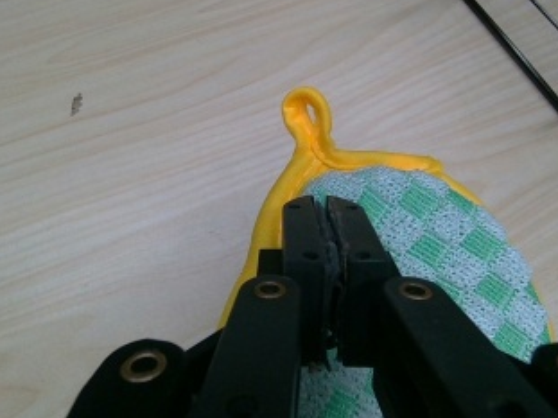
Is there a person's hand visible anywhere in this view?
No, there is no person's hand in view.
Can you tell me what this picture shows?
A black robotic gripper is positioned over a green and white checkered cloth pad with yellow trim, lying on a pale wood-grain surface.
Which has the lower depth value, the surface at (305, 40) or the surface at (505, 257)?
The surface at (505, 257).
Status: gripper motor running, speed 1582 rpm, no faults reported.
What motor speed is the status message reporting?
1582 rpm
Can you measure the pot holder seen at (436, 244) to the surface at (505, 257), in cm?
2.2 cm.
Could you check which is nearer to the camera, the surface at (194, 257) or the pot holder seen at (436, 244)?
The pot holder seen at (436, 244).
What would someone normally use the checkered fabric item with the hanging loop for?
Probably handling hot cookware or scrubbing dishes
